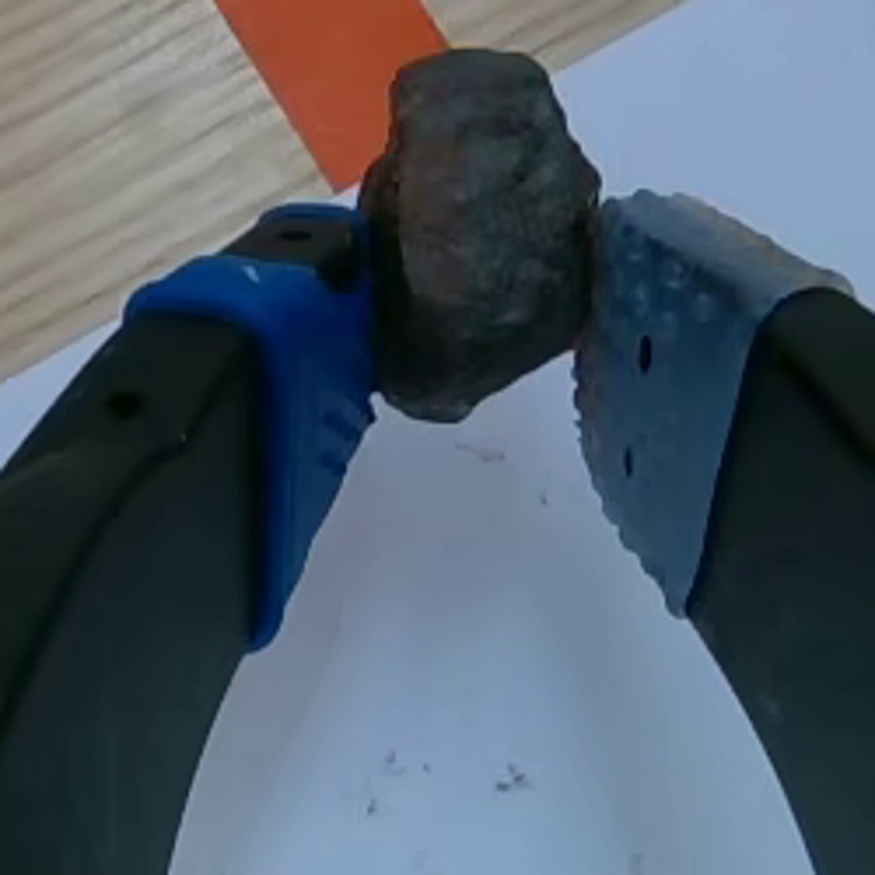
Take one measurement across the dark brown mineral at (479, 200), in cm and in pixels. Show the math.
Actual size ≈ 3.5 cm
Endpoints: (479, 50), (479, 404)
Apparent size = 404 − 50 = 354 px
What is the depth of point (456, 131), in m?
0.119
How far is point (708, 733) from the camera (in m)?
0.133
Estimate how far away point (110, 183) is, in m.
0.146
